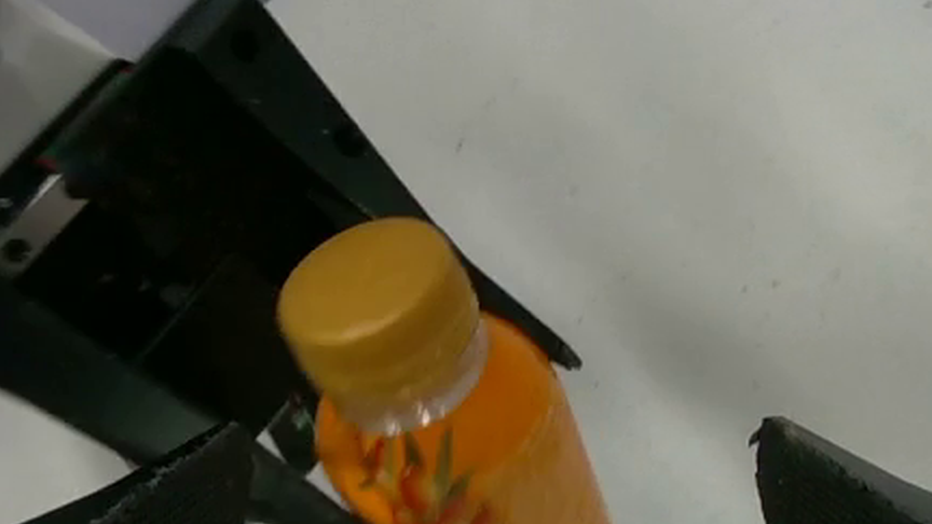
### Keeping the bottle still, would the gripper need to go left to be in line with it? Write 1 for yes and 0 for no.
1

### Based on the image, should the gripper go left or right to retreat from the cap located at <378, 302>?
right

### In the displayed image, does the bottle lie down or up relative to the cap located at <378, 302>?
down

